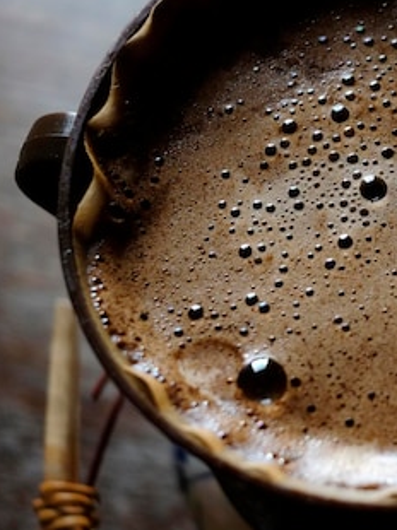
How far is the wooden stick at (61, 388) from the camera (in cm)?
39.6
